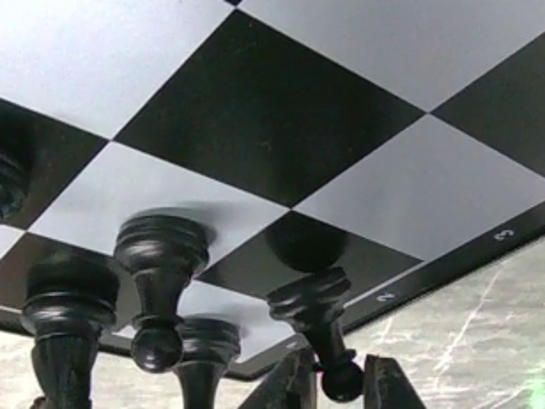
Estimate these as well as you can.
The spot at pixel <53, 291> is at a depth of 151 millimetres.
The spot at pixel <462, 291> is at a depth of 193 millimetres.
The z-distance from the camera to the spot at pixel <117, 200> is 127 millimetres.
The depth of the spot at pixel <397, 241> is 138 millimetres.
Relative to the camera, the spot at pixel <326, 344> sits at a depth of 142 millimetres.
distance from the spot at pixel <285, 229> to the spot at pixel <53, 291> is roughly 49 millimetres
